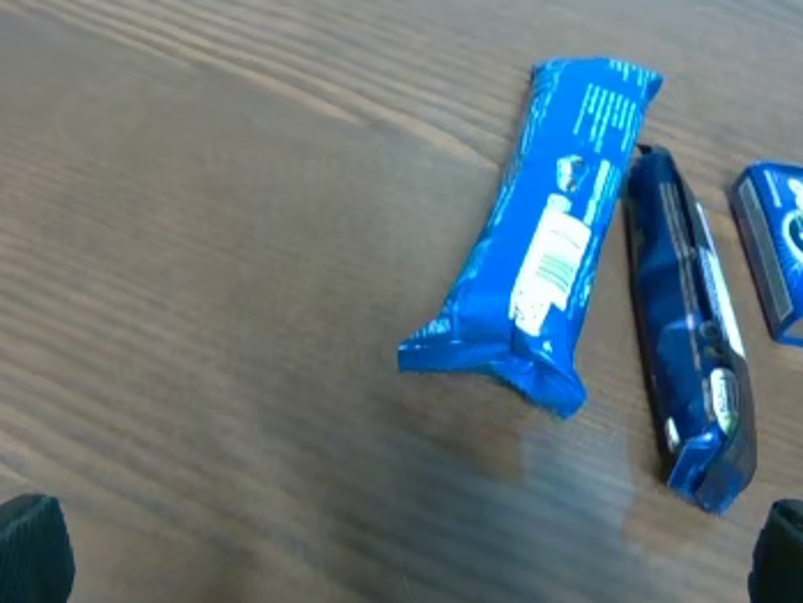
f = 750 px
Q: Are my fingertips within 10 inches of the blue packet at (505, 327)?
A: Yes.
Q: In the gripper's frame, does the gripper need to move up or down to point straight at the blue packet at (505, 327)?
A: Down.
